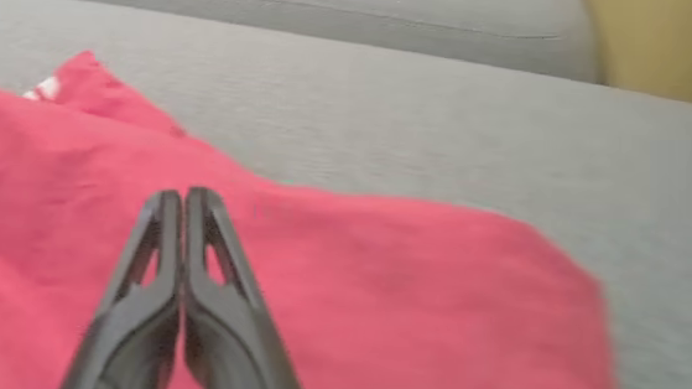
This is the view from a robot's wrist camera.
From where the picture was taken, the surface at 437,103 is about 32.5 centimetres away.
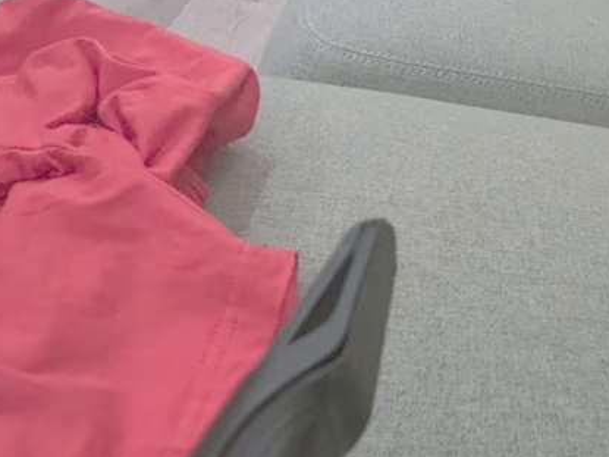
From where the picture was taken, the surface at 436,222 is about 32.2 centimetres away.
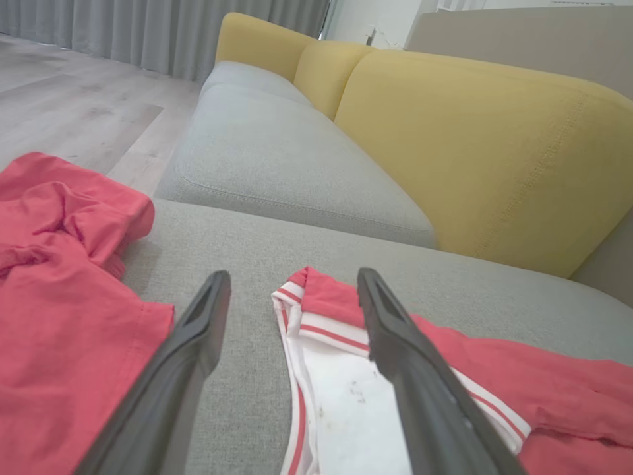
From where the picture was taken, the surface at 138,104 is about 198.7 centimetres away.
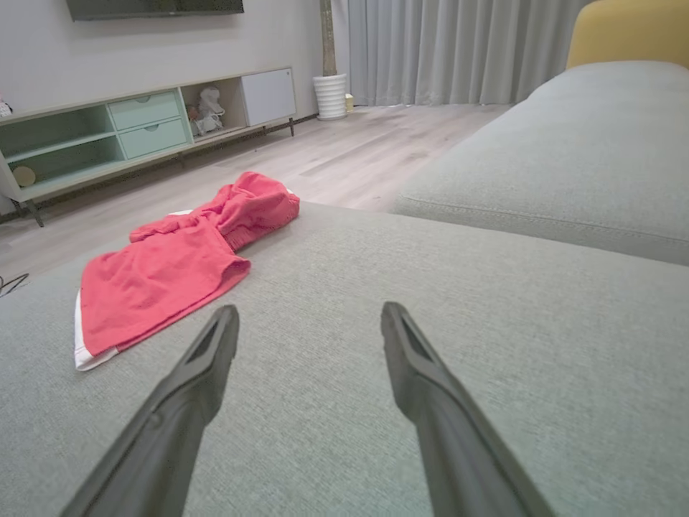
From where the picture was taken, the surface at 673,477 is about 14.5 centimetres away.
